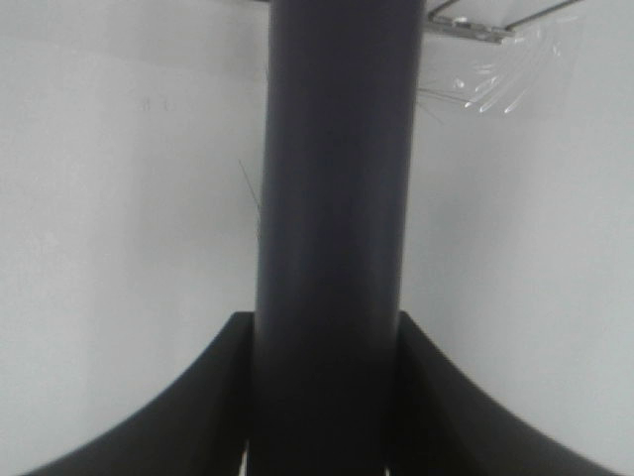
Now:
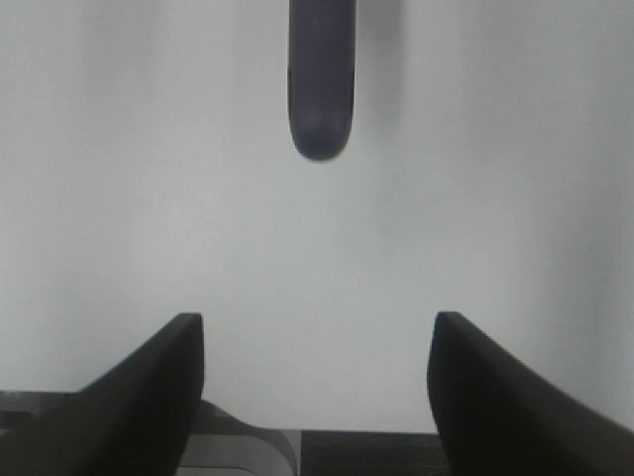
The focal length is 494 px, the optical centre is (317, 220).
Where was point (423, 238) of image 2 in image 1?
out of view
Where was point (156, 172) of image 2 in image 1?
out of view
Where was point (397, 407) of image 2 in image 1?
out of view
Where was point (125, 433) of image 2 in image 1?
on the gripper
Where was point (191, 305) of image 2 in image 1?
out of view
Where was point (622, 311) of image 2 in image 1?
out of view
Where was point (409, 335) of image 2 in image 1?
out of view
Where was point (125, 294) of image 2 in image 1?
out of view
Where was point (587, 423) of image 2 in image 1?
on the gripper
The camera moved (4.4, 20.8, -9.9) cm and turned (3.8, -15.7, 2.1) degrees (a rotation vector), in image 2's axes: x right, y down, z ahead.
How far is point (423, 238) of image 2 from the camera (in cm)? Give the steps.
Same point in image 1: out of view, so can't triangulate
Depth ~ 33.4 cm
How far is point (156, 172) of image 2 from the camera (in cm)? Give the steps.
Same point in image 1: out of view, so can't triangulate
Depth ~ 33.0 cm
